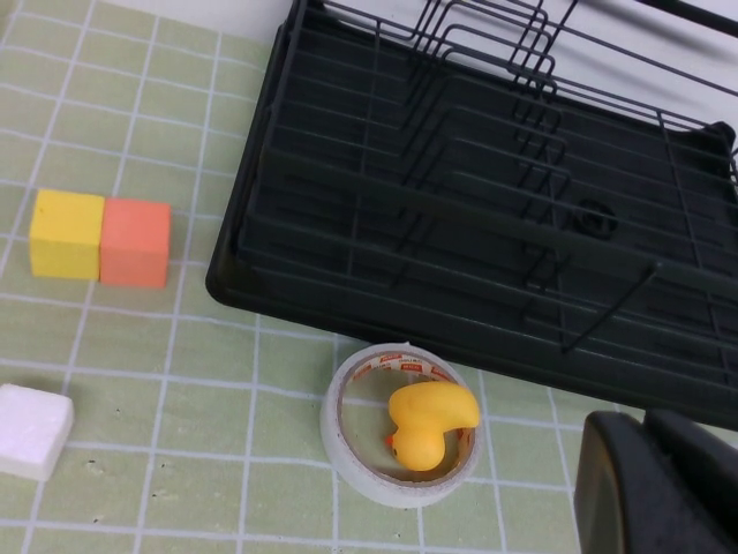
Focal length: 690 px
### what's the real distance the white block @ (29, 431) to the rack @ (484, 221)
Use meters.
0.244 m

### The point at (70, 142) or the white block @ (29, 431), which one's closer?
The white block @ (29, 431)

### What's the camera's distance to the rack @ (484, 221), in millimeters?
355 mm

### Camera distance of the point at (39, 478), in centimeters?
34.6 cm

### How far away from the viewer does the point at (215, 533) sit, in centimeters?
35.8 cm

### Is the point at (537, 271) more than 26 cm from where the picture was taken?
Yes

